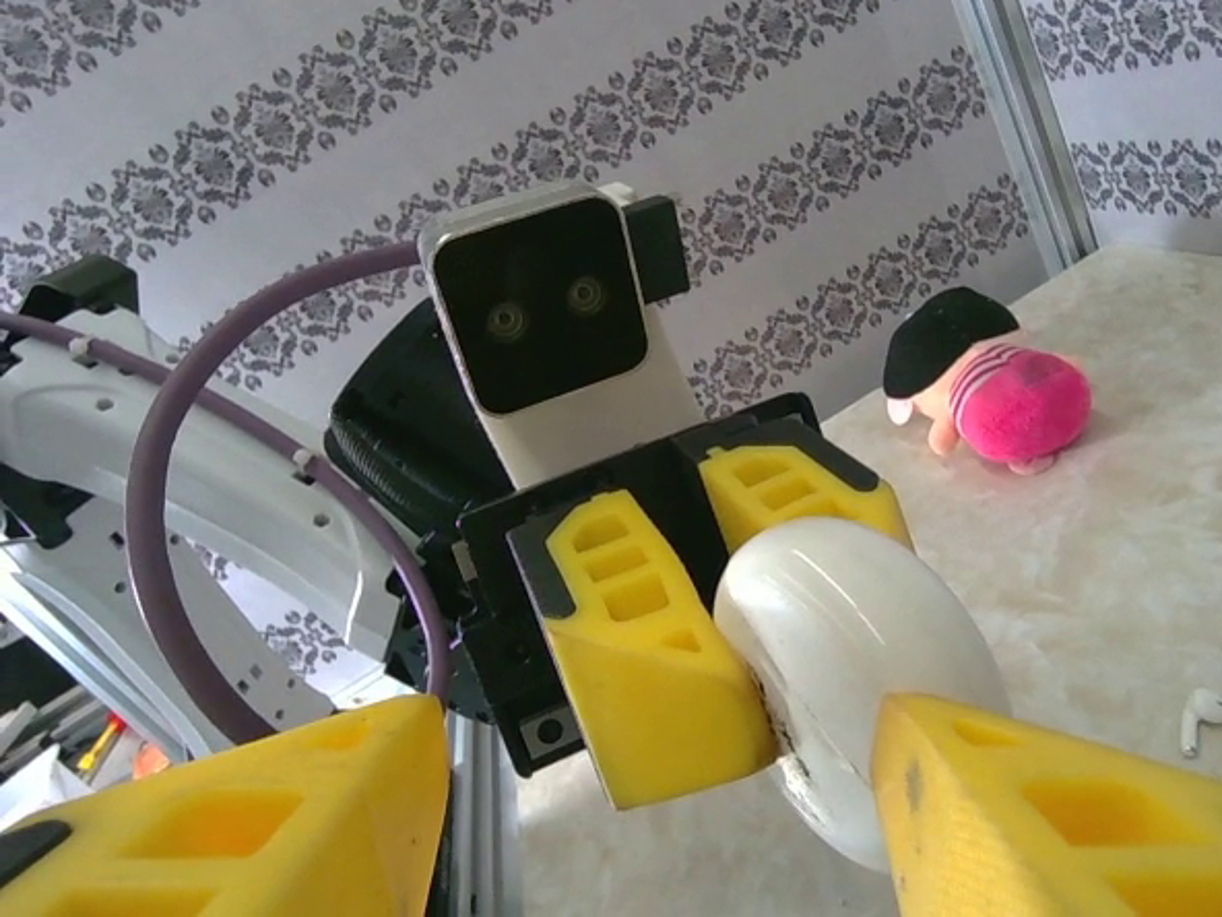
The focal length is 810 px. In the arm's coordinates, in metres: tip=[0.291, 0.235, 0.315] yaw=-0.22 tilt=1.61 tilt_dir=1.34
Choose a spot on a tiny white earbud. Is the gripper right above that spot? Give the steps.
Tiny white earbud: pixel (1204, 709)
Going straight down, the gripper lands: below the image
Error right in the image ≈ 0.117 m
Error up in the image ≈ 0.212 m
Image right, in the arm's axes = (cos(yaw), sin(yaw)) = (cos(-0.22), sin(-0.22)) = (0.976, -0.218)
Image up, in the arm's axes = (-sin(yaw), cos(yaw)) = (0.218, 0.976)
Move = error right × image right + error up × image up = 0.117 × (0.976, -0.218) + 0.212 × (0.218, 0.976) = (0.160, 0.181) m
Target = tip + move = (0.291, 0.235) + (0.160, 0.181) = (0.451, 0.416) m
Distance to move = √(0.160² + 0.181²) = 0.242 m
Lined up (within 0.02 m)? 0.242 ≥ 0.02, so no
